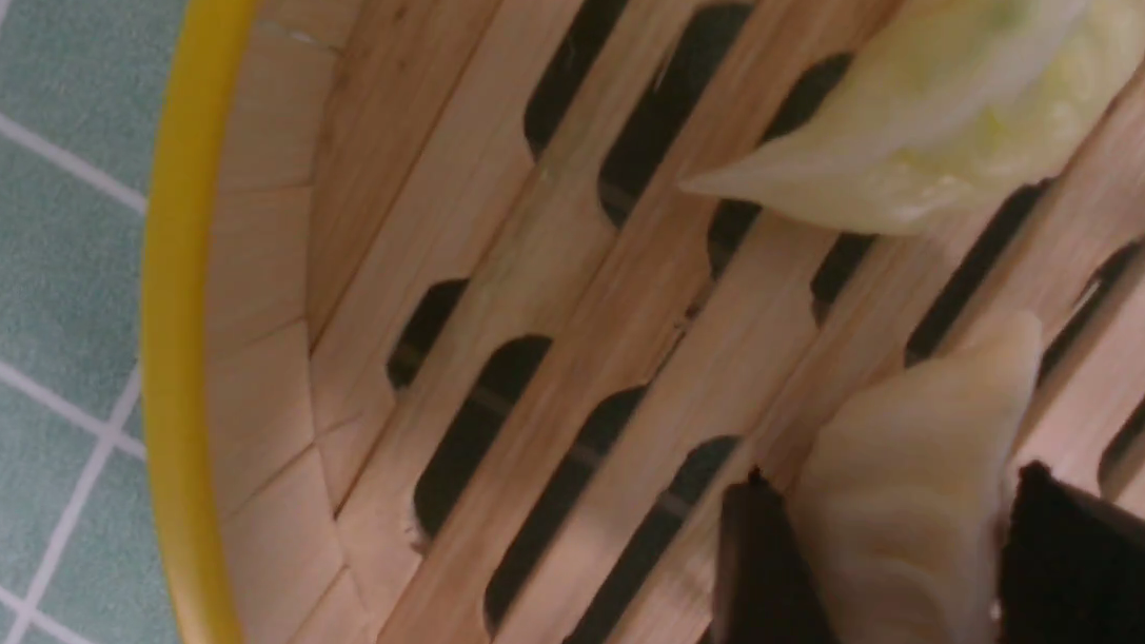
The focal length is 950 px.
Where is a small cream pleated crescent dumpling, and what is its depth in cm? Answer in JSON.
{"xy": [961, 113], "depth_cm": 11.6}
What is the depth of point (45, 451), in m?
0.175
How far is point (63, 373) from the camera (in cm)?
17.2
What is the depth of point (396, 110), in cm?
12.8
